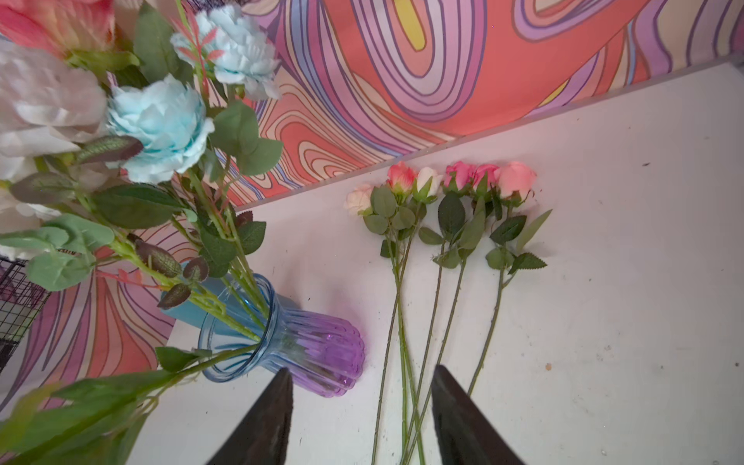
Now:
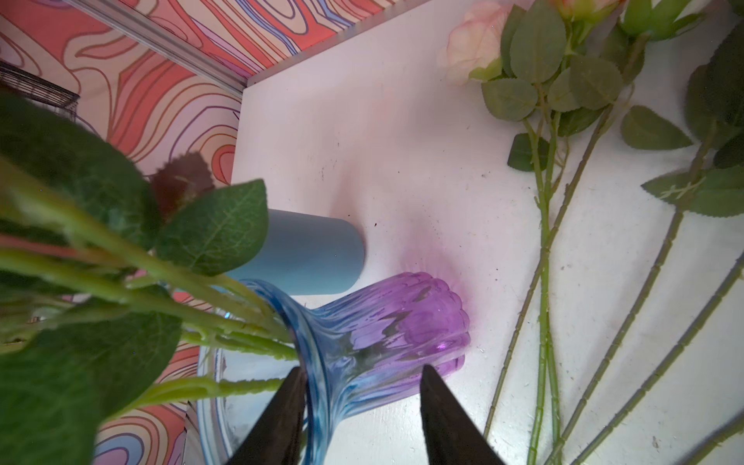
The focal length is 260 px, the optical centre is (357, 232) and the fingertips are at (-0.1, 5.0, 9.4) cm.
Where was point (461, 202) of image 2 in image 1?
[359, 277]
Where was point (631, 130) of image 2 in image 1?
[423, 236]
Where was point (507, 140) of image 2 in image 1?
[379, 244]
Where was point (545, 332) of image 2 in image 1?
[402, 340]
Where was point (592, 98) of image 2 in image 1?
[407, 223]
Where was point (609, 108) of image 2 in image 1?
[413, 227]
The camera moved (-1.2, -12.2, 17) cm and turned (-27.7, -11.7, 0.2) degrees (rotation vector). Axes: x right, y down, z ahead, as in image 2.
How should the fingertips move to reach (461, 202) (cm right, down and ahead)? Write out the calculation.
In image 1: (359, 277)
Lens distortion: small, but non-square pixels can throw off triangulation
Depth by eye ≈ 28.6 cm
Right of the camera ≈ 11.5 cm
Down from the camera ≈ -3.1 cm
From the fingertips = (right, down, depth) − fingertips = (11.5, -3.1, 28.6) − (-0.1, 5.0, 9.4) = (11.6, -8.1, 19.2) cm
Would the fingertips close on that exact spot? no
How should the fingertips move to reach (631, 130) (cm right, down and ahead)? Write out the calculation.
In image 1: (423, 236)
Lens distortion: small
Without the rotation = (423, 236) rotated by (27.7, 11.7, -0.2) degrees = (497, 94)
Shift in x = 497 − 631 = -134 px
Pixels from centre = 497 − 357 = 140 px
Depth = (focal length × move right − pixels from centre × move ahead) / shift = (260 × (-1.2) − 140 × 17) / (-134) = (-312 − 2380) / (-134) = -2692 / (-134) = 20.1 cm
Right of the camera ≈ 21.2 cm
Down from the camera ≈ -7.4 cm
From the fingertips = (right, down, depth) − fingertips = (21.2, -7.4, 20.1) − (-0.1, 5.0, 9.4) = (21.3, -12.4, 10.7) cm
Would the fingertips close on that exact spot? no
